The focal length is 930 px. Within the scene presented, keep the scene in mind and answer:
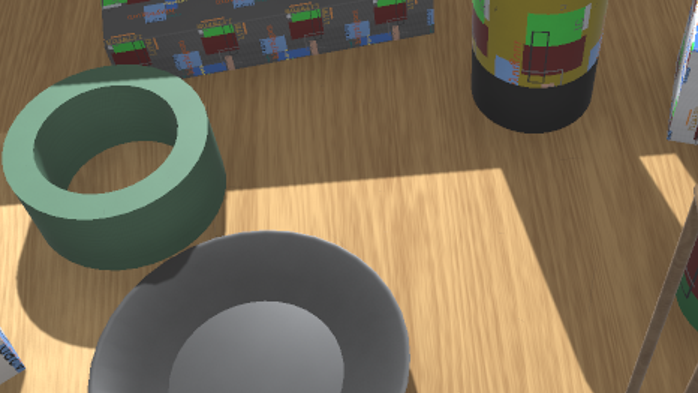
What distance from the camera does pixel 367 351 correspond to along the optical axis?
0.47 m

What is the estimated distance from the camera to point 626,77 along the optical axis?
0.58 meters

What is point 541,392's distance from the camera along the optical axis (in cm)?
45.8

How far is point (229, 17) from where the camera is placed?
585 mm

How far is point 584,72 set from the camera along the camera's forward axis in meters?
0.53

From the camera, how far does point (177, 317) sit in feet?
1.62

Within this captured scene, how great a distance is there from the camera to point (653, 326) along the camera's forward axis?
1.189 feet
